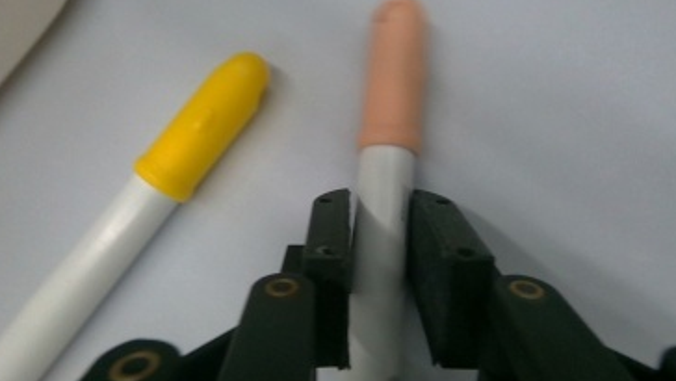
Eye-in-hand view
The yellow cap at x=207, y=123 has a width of 17 mm.
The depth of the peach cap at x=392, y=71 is 116 mm.
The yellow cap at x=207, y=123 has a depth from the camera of 112 mm.
